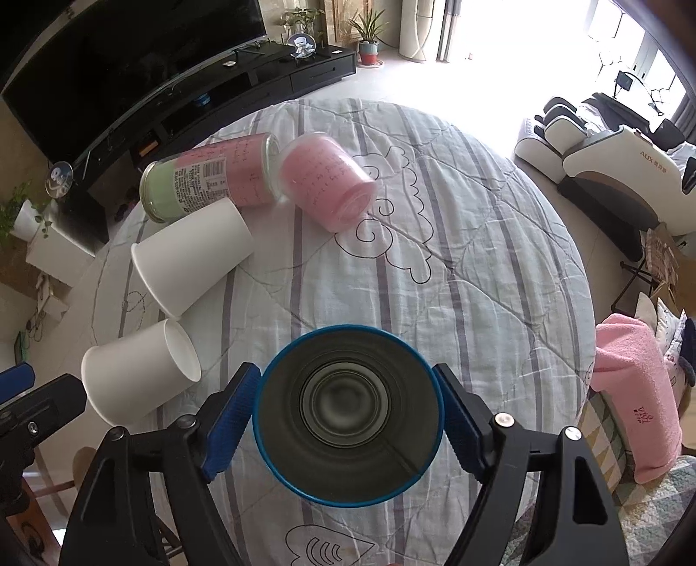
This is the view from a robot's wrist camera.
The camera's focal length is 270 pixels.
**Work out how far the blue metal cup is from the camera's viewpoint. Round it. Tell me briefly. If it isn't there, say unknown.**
It's roughly 4 inches from the lens.

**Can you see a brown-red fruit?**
No

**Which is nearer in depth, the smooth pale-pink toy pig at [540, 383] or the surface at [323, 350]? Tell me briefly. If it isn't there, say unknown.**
unknown

